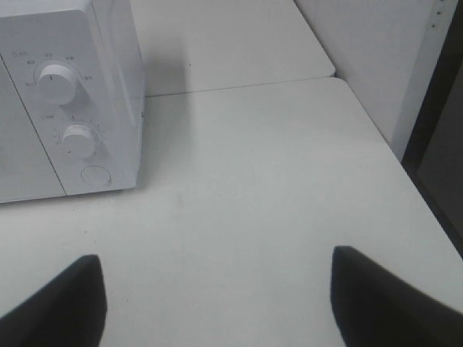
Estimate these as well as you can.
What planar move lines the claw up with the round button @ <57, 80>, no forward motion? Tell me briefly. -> Shift it 14.3 centimeters left and 2.0 centimeters up.
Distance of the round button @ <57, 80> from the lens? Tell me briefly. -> Depth: 38.5 centimeters.
